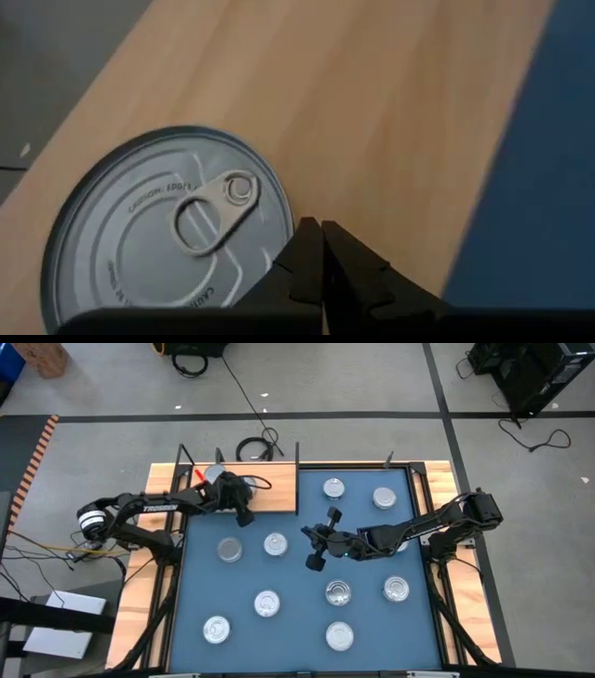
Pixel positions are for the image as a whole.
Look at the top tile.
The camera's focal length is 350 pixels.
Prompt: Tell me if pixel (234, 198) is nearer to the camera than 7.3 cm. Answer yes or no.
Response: no

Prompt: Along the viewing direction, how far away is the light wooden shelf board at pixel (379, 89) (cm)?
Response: 15.2 cm

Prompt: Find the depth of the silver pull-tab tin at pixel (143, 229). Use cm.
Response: 12.5 cm

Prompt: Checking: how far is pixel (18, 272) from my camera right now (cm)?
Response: 15.3 cm

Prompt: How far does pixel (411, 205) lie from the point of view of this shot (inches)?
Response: 5.1 in

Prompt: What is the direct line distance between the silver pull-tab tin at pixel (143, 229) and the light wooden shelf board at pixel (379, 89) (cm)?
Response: 11.0 cm

